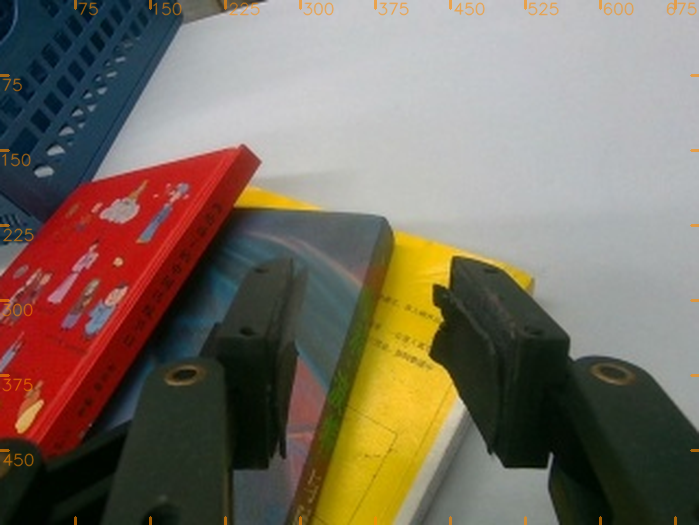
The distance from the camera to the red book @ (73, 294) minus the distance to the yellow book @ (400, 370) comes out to 3.1 centimeters.
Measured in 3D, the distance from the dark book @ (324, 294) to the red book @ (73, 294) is 10.9 centimeters.
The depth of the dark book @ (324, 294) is 16.5 centimeters.
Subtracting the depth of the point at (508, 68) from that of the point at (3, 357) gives -6.4 centimeters.
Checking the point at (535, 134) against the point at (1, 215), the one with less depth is the point at (535, 134).
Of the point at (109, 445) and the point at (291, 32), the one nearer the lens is the point at (109, 445).
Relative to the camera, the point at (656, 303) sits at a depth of 16.4 centimeters.
